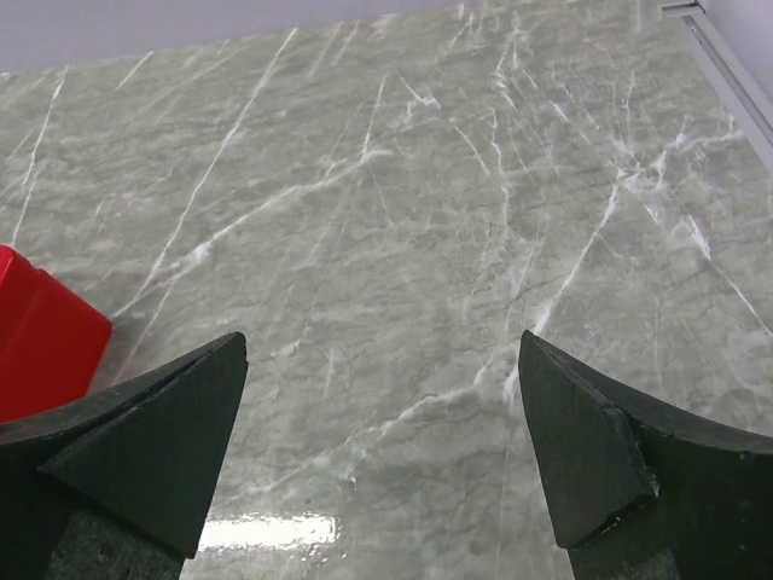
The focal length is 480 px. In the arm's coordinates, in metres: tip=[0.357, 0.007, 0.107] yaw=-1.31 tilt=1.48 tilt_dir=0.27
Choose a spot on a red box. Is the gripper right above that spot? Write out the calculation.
Red box: at (54, 337)
Spot straight below the gripper: (416, 440)
Error right in the image: about -0.187 m
Error up in the image: about 0.049 m
Image right, in the arm's axes = (cos(yaw), sin(yaw)) = (cos(-1.31), sin(-1.31)) = (0.258, -0.966)
Image up, in the arm's axes = (-sin(yaw), cos(yaw)) = (0.966, 0.258)
Move = error right * image right + error up * image up = -0.187 * (0.258, -0.966) + 0.049 * (0.966, 0.258) = (-0.001, 0.193) m
Target = tip + move = (0.357, 0.007) + (-0.001, 0.193) = (0.356, 0.200) m
Length of the move = sqrt((-0.001)^2 + 0.193^2) = 0.193 m
Lined up (within 0.02 m)? 0.193 >= 0.02, so no
